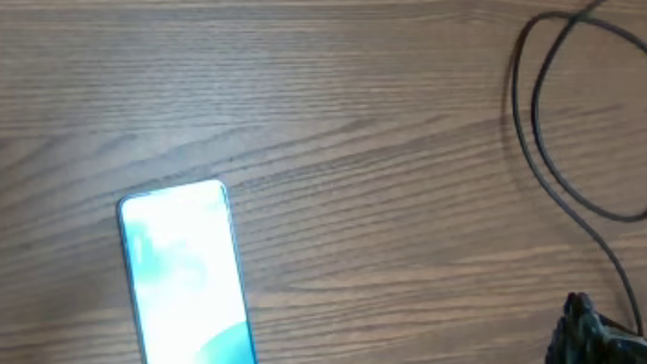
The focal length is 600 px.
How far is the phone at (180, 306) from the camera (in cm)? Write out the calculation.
Actual size: about 7.6 cm
Edge pixels: (135, 314), (245, 295)
Size in the image = sqrt((245 - 135)^2 + (314 - 295)^2) = 112 px
Depth = focal length * actual size / size in the image = 600 * 7.6 / 112 = 40.7 cm
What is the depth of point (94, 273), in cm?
40.4
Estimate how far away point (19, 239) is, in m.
0.393
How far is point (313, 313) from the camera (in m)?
0.445
